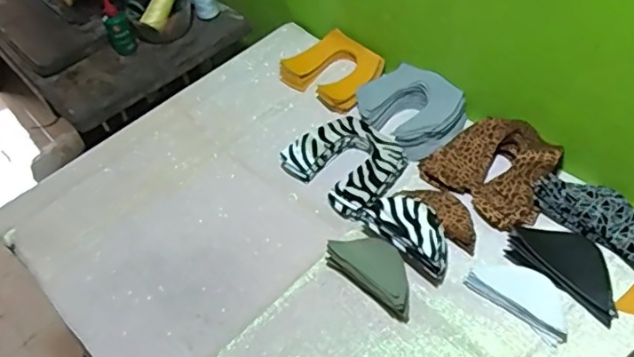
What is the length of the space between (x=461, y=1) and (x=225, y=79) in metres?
0.43

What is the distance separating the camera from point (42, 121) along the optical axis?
7.472 ft

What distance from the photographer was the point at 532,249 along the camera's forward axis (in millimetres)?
690

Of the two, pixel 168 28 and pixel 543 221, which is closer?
pixel 543 221

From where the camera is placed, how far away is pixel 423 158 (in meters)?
0.80

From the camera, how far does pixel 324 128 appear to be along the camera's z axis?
33.27 inches

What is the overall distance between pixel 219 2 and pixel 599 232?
827 millimetres

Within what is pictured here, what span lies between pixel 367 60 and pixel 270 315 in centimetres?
45.7

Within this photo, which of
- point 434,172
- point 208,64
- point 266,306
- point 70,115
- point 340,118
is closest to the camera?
point 266,306

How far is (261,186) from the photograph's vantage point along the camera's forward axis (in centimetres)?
82.5

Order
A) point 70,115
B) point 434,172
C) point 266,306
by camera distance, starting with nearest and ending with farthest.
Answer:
point 266,306 → point 434,172 → point 70,115

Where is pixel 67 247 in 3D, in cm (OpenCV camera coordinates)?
(-34.6, 9.6, 79.0)

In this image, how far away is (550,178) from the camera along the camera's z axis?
0.72m

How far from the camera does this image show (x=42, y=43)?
1.19 meters

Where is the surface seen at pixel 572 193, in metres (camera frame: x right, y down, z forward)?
(0.318, 0.018, 0.710)

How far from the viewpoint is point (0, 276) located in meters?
1.68

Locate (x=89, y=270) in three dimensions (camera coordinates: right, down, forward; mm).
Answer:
(-302, 122, 753)

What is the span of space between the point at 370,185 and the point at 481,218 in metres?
0.15

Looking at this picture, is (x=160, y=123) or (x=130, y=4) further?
(x=130, y=4)

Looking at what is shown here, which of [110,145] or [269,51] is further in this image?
[269,51]

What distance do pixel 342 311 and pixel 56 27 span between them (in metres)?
0.90

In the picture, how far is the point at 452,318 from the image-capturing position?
0.66 m

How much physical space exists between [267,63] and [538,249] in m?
0.54
